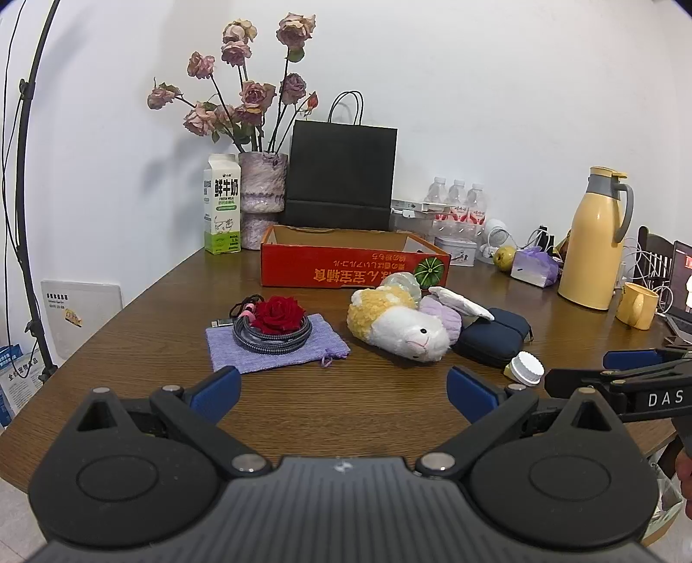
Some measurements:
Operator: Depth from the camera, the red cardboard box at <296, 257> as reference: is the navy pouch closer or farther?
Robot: Closer
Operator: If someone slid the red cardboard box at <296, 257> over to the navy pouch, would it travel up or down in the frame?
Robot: Down
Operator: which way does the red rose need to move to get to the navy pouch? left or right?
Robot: Right
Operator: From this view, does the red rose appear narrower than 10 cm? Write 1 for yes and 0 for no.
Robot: 1
